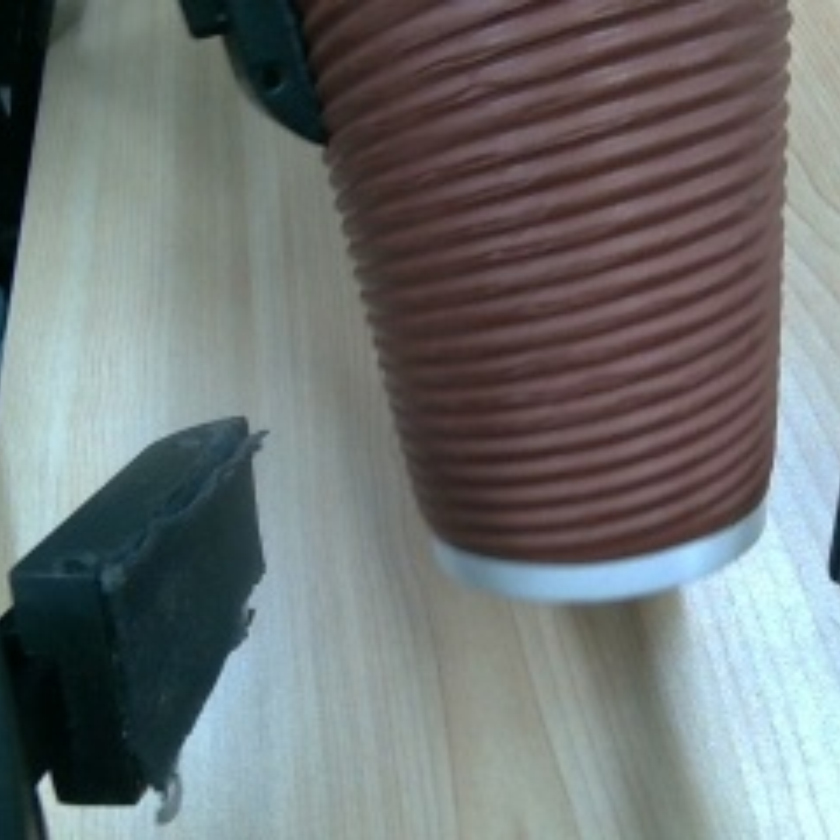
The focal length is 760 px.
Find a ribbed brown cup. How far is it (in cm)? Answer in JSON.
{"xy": [554, 148], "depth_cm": 9.2}
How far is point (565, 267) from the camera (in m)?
0.097
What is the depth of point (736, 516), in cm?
11.4
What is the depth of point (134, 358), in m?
0.225
